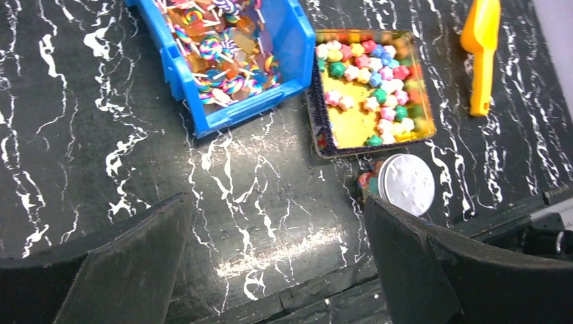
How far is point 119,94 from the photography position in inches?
13.88

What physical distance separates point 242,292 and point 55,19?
0.400 m

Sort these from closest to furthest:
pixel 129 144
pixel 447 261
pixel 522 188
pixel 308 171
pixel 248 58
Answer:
pixel 447 261 → pixel 129 144 → pixel 248 58 → pixel 308 171 → pixel 522 188

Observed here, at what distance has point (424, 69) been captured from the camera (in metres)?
0.504

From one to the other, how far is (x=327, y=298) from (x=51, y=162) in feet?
1.239

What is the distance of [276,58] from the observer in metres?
0.379

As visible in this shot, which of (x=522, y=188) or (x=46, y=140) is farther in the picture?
(x=522, y=188)

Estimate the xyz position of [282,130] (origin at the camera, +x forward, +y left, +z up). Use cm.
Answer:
(40.9, -0.1, 4.8)

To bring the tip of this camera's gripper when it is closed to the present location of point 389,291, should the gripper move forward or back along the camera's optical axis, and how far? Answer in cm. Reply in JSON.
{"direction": "back", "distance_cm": 3.3}

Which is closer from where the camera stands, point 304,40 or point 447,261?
point 447,261

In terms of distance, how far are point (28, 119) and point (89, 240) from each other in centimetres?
33.3

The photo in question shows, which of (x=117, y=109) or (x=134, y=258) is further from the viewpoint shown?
(x=117, y=109)

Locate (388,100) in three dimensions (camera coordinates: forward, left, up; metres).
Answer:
(0.451, -0.166, 0.099)

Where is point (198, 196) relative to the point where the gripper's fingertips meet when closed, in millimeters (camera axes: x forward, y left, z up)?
(214, 101, -22)

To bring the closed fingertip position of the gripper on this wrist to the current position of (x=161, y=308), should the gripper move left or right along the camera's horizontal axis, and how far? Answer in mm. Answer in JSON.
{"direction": "left", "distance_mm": 44}

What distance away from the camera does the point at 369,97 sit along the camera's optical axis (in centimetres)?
44.0

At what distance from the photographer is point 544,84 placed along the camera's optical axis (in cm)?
59.6

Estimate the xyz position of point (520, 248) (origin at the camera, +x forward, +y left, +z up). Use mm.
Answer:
(496, -412, -143)

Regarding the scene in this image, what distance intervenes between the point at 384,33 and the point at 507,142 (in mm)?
326

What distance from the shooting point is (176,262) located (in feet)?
0.426

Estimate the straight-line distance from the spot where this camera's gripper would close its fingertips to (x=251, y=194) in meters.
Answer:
0.238

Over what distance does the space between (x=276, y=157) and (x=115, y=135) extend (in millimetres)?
201

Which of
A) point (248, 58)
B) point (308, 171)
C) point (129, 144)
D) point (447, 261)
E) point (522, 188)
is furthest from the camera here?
point (522, 188)

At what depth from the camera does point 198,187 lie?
36.5 centimetres

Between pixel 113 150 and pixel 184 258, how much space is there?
153 mm

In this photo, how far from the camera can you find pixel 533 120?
1.872 feet

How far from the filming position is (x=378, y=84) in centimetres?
45.3
